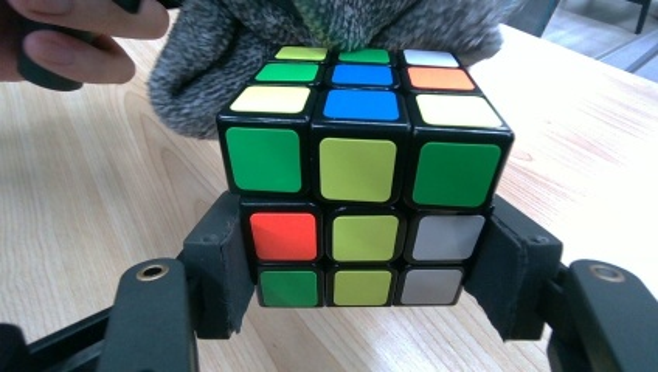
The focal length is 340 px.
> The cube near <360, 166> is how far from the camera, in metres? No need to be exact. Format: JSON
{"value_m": 0.07}
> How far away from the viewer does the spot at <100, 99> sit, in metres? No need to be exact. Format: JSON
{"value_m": 0.28}
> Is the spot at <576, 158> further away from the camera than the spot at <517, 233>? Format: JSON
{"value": true}
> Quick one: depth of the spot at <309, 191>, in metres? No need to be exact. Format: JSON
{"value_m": 0.07}
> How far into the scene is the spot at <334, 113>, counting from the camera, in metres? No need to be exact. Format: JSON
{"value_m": 0.07}
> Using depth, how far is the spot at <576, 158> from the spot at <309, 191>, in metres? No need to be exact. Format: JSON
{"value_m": 0.28}
